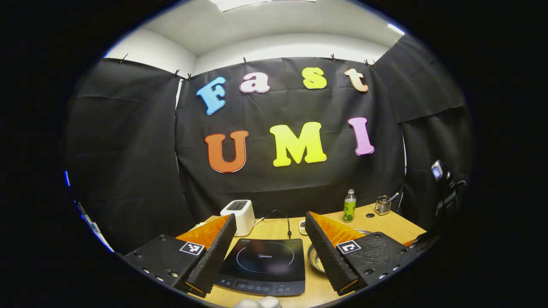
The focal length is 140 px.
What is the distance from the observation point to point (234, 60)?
35.69 inches

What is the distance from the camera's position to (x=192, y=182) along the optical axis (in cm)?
82.7

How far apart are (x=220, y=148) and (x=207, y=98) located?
1.482ft

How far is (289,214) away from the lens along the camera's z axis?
2.604 ft

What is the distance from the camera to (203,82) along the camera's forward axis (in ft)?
2.803

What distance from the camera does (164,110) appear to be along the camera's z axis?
71.1 centimetres

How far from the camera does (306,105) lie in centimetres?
83.2

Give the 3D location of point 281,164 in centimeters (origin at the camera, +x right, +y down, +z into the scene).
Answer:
(5.4, 5.4, 81.9)

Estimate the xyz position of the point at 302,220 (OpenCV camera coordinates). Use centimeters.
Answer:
(15.4, 38.3, 64.4)

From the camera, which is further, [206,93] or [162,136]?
[206,93]

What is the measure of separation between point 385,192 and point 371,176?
19.7 cm

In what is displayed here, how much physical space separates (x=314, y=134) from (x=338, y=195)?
0.475 meters

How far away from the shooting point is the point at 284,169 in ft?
2.685

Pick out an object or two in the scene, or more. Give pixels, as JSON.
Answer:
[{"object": "pot", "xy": [314, 259]}, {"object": "cooktop", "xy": [263, 265]}]

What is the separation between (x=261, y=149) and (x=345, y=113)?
640 millimetres

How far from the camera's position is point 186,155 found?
32.46 inches
